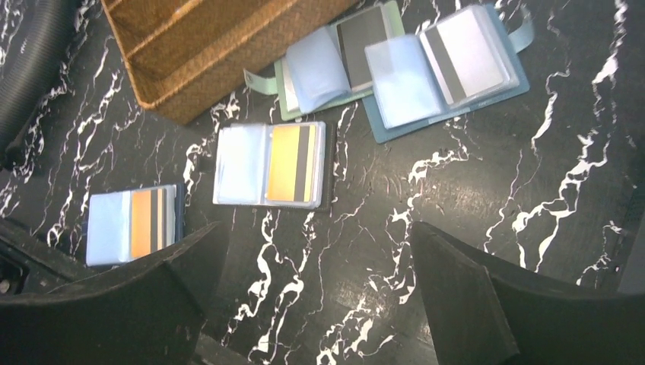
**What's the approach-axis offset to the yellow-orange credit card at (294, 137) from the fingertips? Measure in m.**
0.204 m

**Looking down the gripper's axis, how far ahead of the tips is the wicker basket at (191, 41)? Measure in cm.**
34.1 cm

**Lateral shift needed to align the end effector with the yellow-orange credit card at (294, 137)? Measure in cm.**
2.8 cm to the left

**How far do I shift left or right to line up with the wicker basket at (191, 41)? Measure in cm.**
16.6 cm to the left

